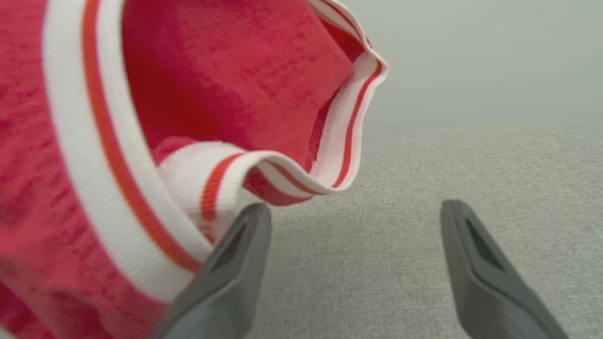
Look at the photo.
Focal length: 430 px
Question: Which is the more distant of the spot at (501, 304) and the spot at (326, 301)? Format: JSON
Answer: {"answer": "spot at (326, 301)"}

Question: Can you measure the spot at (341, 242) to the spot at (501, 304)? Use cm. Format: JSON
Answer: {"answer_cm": 21.1}

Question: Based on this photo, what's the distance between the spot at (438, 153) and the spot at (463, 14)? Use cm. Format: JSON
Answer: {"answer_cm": 36.4}

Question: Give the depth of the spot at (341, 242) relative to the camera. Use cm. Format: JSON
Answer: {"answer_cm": 28.2}

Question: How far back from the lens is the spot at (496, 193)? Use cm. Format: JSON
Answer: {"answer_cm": 29.9}

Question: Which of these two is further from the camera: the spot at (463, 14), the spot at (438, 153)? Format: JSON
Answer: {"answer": "spot at (463, 14)"}

